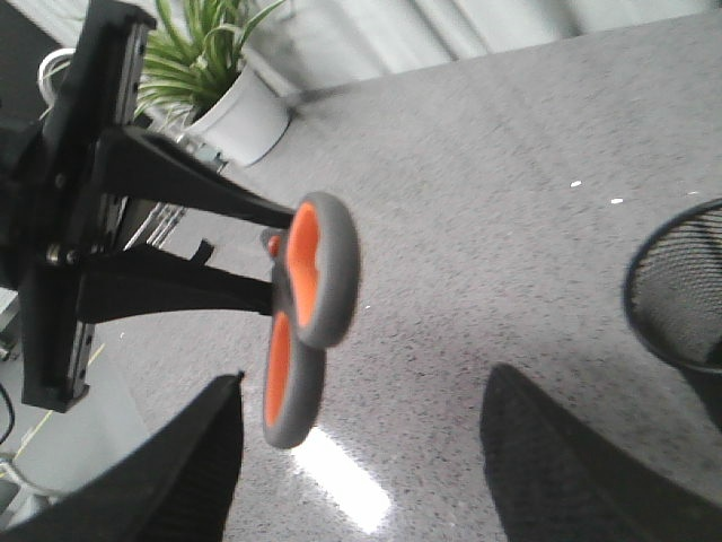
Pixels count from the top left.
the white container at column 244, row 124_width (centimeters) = 14.8
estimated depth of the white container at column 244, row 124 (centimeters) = 101.6
